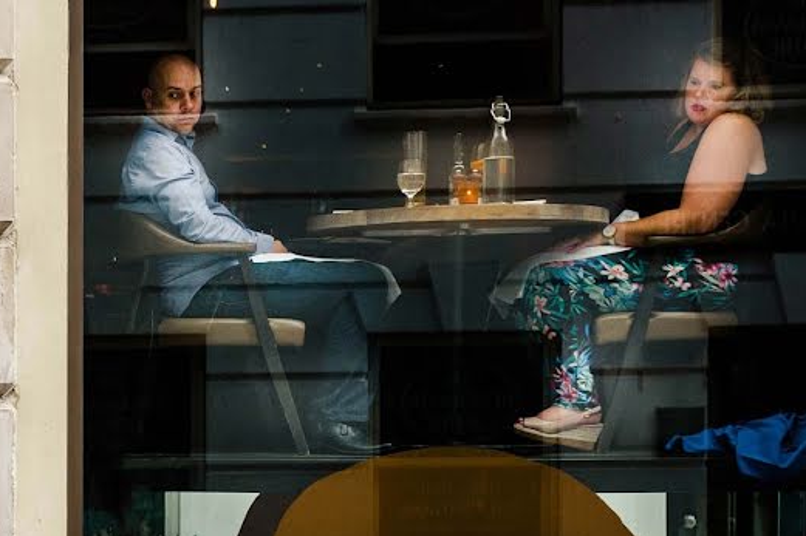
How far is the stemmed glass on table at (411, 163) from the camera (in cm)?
612.1
